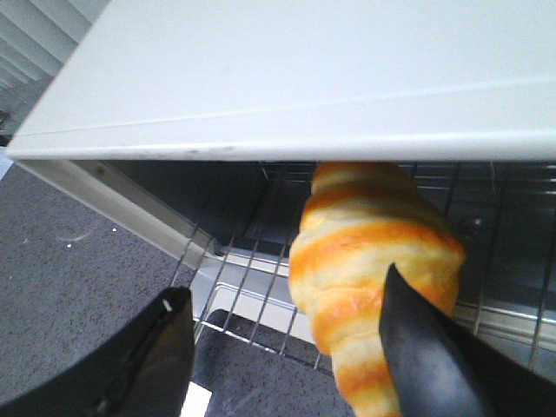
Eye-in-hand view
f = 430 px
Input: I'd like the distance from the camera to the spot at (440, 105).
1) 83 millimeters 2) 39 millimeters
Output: 1
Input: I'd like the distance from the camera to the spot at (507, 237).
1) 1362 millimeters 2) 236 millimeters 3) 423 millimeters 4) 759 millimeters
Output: 2
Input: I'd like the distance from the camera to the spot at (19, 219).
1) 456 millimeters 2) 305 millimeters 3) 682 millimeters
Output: 3
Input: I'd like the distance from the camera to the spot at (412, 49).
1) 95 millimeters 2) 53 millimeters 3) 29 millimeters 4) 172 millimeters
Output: 1
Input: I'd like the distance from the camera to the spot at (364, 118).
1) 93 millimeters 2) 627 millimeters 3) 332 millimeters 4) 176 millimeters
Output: 1
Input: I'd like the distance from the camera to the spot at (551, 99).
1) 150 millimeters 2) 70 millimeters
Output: 2
